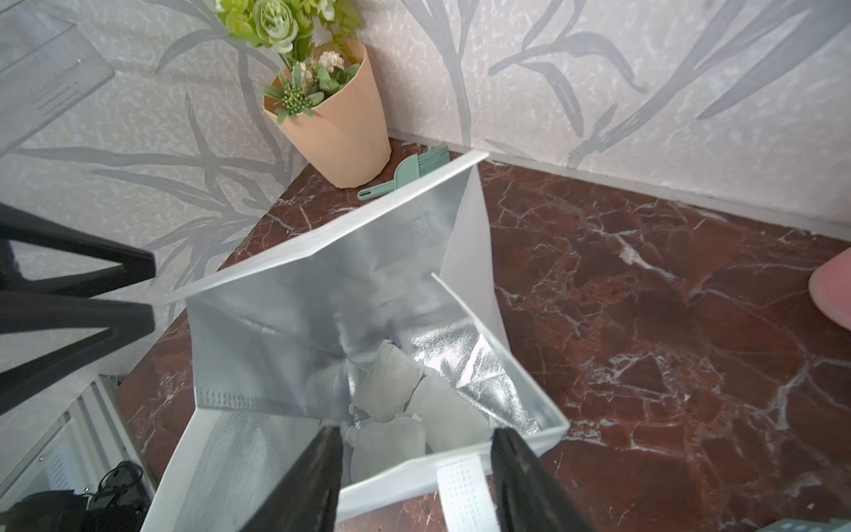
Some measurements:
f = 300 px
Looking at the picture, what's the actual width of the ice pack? 6.6 cm
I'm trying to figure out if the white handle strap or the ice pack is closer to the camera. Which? the white handle strap
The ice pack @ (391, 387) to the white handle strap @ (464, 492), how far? 27.1 cm
